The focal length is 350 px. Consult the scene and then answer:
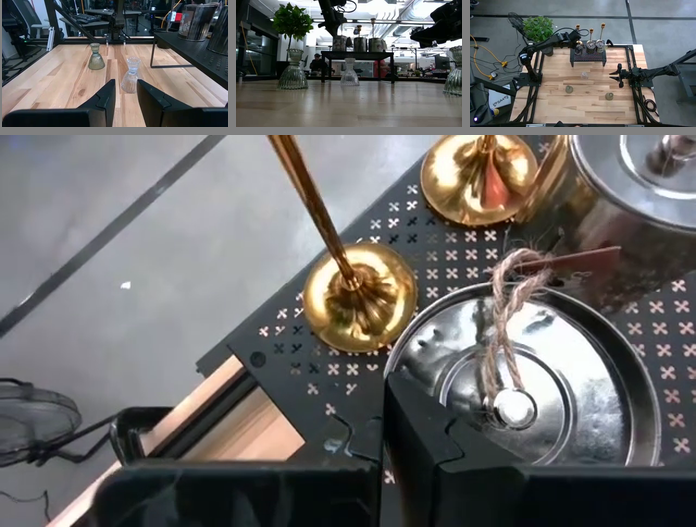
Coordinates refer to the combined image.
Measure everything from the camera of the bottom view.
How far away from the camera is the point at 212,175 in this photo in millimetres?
1473

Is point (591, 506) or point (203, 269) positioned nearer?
point (591, 506)

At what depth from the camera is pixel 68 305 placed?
1.470m

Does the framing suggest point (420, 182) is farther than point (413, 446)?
Yes

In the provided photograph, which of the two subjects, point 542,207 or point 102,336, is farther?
point 102,336

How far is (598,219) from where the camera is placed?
0.387ft

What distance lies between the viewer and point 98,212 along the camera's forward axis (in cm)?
155.3

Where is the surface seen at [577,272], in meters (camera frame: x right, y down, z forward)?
(0.095, -0.026, 0.146)

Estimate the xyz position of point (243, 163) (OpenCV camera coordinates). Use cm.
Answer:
(-44.4, -71.2, 145.9)

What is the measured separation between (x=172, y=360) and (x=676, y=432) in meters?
1.408

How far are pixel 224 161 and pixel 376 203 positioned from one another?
4.995 ft

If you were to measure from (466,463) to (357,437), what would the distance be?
20mm

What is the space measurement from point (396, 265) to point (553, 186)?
84mm

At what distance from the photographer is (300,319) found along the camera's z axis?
21.1 cm

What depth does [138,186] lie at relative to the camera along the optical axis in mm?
1541

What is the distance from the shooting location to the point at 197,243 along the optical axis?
1406mm

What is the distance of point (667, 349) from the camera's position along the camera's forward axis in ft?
0.565

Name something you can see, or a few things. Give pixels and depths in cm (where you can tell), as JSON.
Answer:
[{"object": "silvery tin", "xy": [522, 390]}, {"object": "brass candlestick", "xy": [359, 298], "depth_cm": 19.1}]
